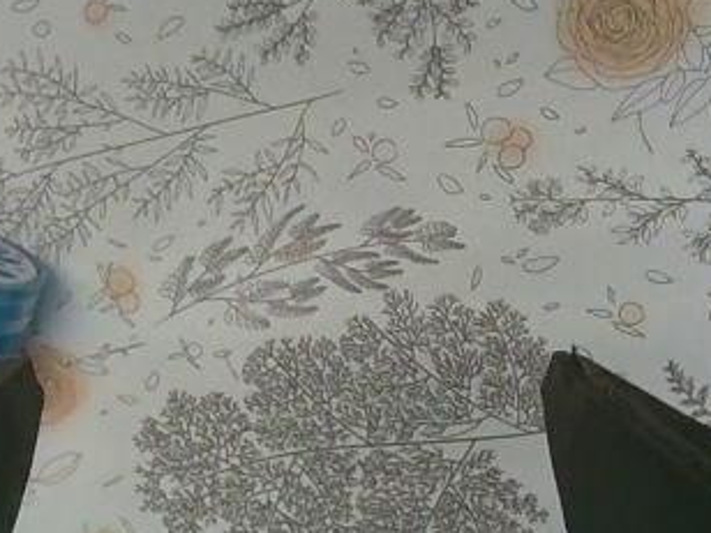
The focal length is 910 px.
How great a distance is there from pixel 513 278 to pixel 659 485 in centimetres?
19.6

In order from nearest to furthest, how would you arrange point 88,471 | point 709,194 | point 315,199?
point 709,194 < point 315,199 < point 88,471

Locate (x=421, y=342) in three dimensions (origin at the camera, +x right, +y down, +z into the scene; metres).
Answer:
(0.022, 0.025, 0.306)

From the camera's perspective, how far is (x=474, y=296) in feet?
0.989

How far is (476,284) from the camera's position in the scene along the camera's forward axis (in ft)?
0.987

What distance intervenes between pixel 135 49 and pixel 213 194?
59mm

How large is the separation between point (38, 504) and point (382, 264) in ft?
0.530

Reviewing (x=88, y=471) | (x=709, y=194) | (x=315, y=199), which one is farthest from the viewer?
(x=88, y=471)

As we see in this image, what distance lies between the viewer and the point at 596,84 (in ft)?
0.948

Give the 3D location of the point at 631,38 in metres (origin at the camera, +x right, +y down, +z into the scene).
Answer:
(0.085, -0.071, 0.286)

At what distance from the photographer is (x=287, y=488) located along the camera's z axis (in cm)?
31.9

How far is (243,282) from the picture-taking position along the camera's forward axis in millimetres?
316

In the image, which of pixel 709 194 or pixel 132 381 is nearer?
pixel 709 194

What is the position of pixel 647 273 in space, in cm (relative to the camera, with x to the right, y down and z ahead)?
(9.1, 0.2, 29.1)

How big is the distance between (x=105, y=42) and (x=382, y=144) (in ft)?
0.352

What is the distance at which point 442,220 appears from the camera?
30.1cm

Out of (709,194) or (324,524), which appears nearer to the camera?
(709,194)

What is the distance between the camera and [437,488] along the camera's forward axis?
309 mm

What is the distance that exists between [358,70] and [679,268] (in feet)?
0.395

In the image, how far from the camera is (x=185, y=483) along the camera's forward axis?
1.070ft

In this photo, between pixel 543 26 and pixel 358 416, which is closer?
pixel 543 26

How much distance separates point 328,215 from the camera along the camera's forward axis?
0.308 meters

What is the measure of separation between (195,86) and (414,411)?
135 millimetres
